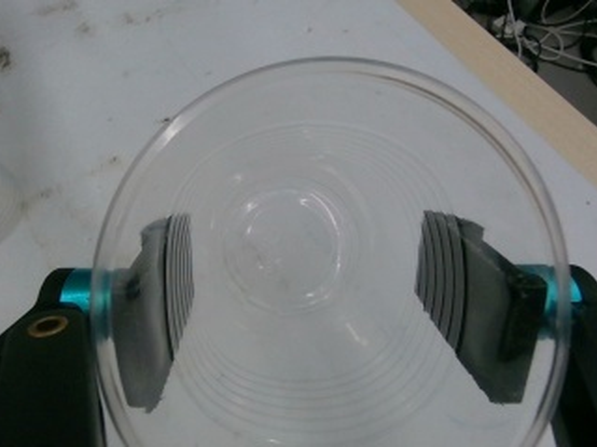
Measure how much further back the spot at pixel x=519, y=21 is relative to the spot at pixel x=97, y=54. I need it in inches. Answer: About 39.6 in.
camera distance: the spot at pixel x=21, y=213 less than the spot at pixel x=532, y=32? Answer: Yes.
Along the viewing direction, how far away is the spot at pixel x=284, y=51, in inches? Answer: About 13.6 in.
